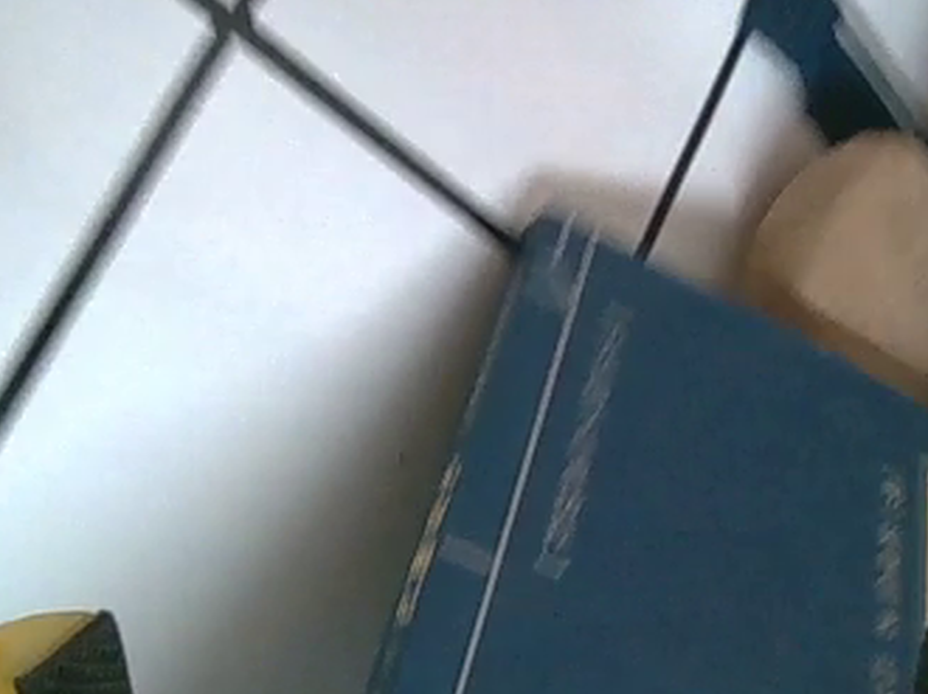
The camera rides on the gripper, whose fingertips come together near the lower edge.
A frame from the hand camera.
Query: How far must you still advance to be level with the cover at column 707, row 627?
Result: 64 mm.
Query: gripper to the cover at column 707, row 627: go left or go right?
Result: Right.
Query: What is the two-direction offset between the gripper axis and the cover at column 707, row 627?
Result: Right by 31 mm, down by 58 mm.
